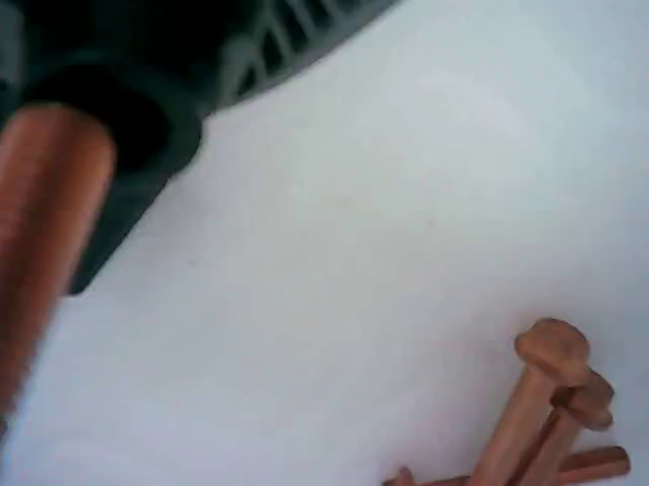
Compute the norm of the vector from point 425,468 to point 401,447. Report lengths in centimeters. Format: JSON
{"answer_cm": 1.1}

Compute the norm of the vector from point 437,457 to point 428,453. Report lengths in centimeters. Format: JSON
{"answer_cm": 0.4}

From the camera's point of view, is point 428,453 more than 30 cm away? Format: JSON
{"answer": false}

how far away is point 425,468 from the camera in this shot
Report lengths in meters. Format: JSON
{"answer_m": 0.161}

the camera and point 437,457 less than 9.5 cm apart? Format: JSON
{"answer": false}

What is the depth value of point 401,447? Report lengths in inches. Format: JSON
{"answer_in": 6.4}

